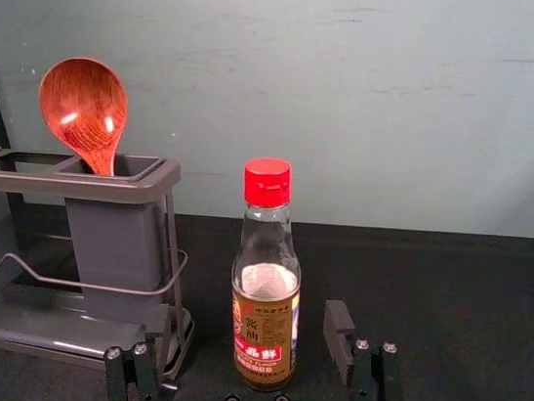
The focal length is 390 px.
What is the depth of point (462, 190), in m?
0.78
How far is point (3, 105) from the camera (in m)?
0.91
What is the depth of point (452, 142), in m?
0.75
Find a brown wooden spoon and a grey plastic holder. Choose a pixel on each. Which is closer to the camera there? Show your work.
Brown wooden spoon: at (84, 110), depth ≈ 28.4 cm
Grey plastic holder: at (101, 188), depth ≈ 24.2 cm
Comparison: 24.2 < 28.4
Closer to the camera: grey plastic holder
